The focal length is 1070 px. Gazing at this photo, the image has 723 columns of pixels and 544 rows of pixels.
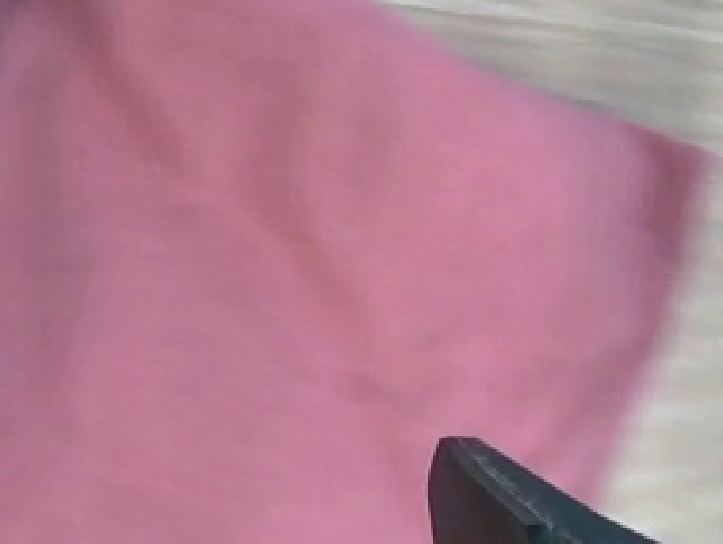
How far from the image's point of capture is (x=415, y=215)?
35.3cm

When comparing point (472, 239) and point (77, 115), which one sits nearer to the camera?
point (77, 115)

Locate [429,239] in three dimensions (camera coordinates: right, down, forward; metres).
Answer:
(0.021, -0.010, 0.358)

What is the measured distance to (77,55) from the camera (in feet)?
0.910

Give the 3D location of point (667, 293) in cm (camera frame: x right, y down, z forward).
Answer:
(11.8, 0.9, 43.5)

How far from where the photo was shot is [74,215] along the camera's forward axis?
27.8 centimetres

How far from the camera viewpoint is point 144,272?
293mm

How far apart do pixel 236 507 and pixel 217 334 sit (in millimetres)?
55

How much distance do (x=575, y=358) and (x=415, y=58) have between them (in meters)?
0.135

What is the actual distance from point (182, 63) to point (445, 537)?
0.188 meters

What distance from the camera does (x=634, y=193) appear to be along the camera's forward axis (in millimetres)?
417

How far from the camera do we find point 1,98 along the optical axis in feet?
0.867

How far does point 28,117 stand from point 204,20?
0.196 feet

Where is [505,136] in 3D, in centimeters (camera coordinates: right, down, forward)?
(4.6, -4.5, 36.7)

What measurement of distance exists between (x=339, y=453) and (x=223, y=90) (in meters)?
0.123

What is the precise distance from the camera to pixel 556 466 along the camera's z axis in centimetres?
40.8

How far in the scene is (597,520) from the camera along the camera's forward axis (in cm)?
11.1

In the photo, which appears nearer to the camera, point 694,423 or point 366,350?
point 366,350

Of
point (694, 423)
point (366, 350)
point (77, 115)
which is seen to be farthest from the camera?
point (694, 423)

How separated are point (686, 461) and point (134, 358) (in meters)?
0.261

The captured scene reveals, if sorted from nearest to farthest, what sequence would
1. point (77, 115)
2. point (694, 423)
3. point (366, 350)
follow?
1. point (77, 115)
2. point (366, 350)
3. point (694, 423)

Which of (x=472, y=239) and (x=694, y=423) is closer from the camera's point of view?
(x=472, y=239)

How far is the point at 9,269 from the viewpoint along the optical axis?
0.266 meters
